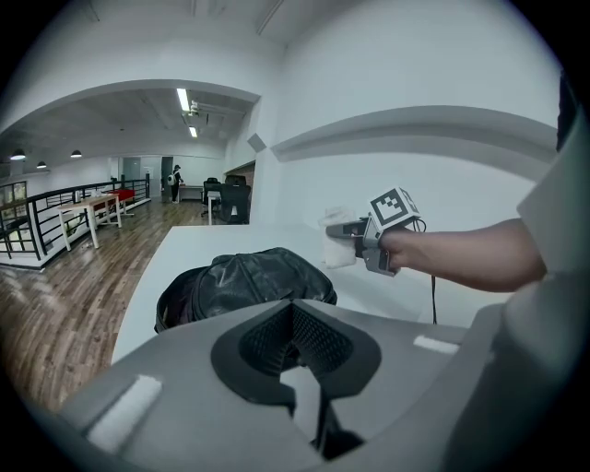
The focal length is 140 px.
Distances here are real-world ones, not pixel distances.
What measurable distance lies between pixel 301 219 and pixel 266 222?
1.952 feet

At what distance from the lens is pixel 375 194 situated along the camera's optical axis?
0.677m

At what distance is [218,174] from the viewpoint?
488.2cm

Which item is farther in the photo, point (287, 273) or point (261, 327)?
point (287, 273)

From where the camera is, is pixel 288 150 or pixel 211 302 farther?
pixel 288 150

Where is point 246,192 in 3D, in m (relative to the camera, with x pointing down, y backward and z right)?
(-0.690, -2.177, -0.716)

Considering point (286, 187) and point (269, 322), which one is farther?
point (286, 187)

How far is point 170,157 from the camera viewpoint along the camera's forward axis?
378.8cm

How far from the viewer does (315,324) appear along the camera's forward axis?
0.259ft

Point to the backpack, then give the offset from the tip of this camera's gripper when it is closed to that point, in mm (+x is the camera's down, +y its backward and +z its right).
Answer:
(244, 281), offset (53, -184, -110)

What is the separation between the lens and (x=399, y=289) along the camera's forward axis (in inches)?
17.54

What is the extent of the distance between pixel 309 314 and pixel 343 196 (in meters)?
0.902

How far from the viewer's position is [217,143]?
440.8 cm

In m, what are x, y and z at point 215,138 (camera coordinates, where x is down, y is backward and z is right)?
(-3.642, -4.309, -2.853)

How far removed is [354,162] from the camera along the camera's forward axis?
30.20 inches

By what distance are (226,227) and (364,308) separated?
814 mm

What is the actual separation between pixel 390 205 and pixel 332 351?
0.773 feet

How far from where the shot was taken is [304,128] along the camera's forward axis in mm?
903
